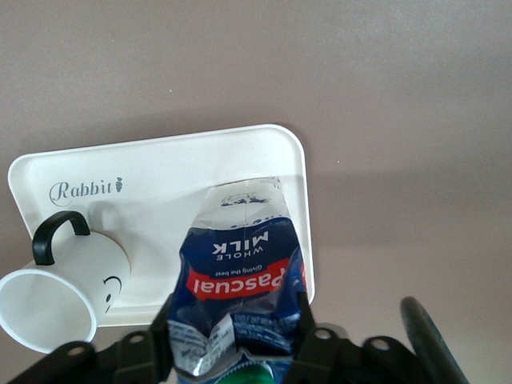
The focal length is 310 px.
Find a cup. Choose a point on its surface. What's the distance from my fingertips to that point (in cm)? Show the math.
Where the fingertips would meet: pixel (237, 306), depth ~ 16.4 cm
Cup: pixel (56, 299), depth ~ 31.6 cm
Forward = object depth - fingertip depth = 31.6 - 16.4 = 15.2 cm
Right of the fingertips ~ -19.7 cm
Down from the fingertips ~ 5.0 cm
Total distance = sqrt(forward**2 + right**2 + down**2) = sqrt(15.2**2 + (-19.7)**2 + 5.0**2) = 25.4 cm
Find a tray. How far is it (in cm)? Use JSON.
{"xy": [138, 191], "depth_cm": 32.2}
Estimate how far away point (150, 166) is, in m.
0.312
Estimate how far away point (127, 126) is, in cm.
30.4
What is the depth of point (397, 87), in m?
0.279
